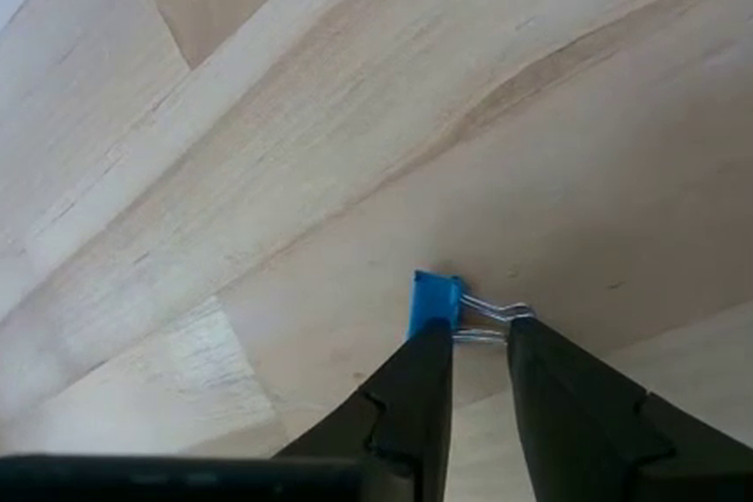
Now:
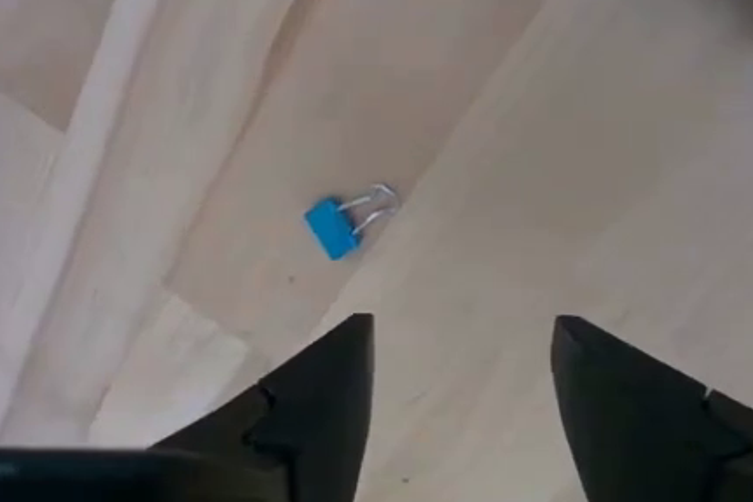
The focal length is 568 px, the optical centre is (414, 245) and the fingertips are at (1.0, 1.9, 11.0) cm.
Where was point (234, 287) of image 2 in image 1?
[291, 341]
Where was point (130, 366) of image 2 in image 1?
[136, 354]
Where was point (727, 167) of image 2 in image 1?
out of view
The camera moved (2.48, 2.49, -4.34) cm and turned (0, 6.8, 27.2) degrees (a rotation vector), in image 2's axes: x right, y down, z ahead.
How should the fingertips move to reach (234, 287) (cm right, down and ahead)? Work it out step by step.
In image 1: (291, 341)
Lens distortion: small
Corrected for the turn = (291, 341) rotated by (0, -6.8, -27.2) degrees = (281, 407)
Shift in y = 407 - 287 = 120 px
Pixels from centre = 407 - 245 = 162 px
Depth = (focal length * move down - pixels from centre * move ahead) / shift = (568 * 2.49 - 162 * (-4.34)) / 120 = (1414.32 - (-703.08)) / 120 = 2117.4 / 120 = 17.6 cm
Right of the camera = (x - centre x) * depth / focal length = (234 - 414) * 17.6 / 568 = -5.6 cm
Down from the camera = (y - centre y) * depth / focal length = (287 - 245) * 17.6 / 568 = 1.3 cm
Offset = (right, down, depth) - fingertips = (-5.6, 1.3, 17.6) - (1.0, 1.9, 11.0) = (-6.6, -0.6, 6.6) cm
Between the fingers? no
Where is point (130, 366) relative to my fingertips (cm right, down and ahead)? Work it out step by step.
In image 1: (136, 354)
Lens distortion: small
Corrected for the turn = (136, 354) rotated by (0, -6.8, -27.2) degrees = (138, 499)
Shift in y = 499 - 366 = 133 px
Pixels from centre = 499 - 245 = 254 px
Depth = (focal length * move down - pixels from centre * move ahead) / shift = (568 * 2.49 - 254 * (-4.34)) / 133 = (1414.32 - (-1102.36)) / 133 = 2516.68 / 133 = 18.9 cm
Right of the camera = (x - centre x) * depth / focal length = (130 - 414) * 18.9 / 568 = -9.4 cm
Down from the camera = (y - centre y) * depth / focal length = (366 - 245) * 18.9 / 568 = 4.0 cm
Offset = (right, down, depth) - fingertips = (-9.4, 4.0, 18.9) - (1.0, 1.9, 11.0) = (-10.4, 2.1, 7.9) cm
Between the fingers? no
